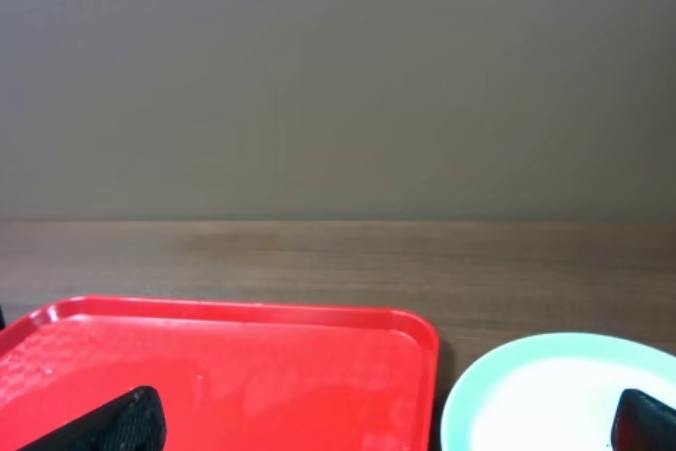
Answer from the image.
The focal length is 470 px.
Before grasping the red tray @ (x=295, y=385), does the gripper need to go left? Yes
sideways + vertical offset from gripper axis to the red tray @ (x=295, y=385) You'd move 73 mm left and 180 mm down.
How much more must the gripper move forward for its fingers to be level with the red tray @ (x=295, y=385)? Around 207 mm forward.
